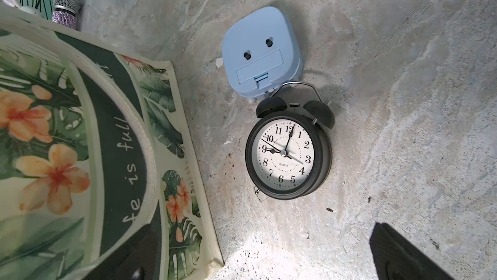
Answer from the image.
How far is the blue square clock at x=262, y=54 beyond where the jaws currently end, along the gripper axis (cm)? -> 19.4 centimetres more.
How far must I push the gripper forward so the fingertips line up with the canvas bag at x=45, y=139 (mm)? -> About 74 millimetres along the axis.
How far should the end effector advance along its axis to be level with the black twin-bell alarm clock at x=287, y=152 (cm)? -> Roughly 12.4 centimetres.
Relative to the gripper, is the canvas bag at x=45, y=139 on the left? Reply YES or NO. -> YES
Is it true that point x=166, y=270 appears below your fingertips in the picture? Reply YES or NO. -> YES.
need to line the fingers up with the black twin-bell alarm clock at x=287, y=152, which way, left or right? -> Hmm, right.
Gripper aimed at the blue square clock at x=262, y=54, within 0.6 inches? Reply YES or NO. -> NO
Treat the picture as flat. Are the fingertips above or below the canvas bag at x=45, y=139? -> In the picture, the fingertips are below the canvas bag at x=45, y=139.
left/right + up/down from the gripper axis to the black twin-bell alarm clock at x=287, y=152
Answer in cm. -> The gripper should go 2.7 centimetres to the right and 4.9 centimetres down.
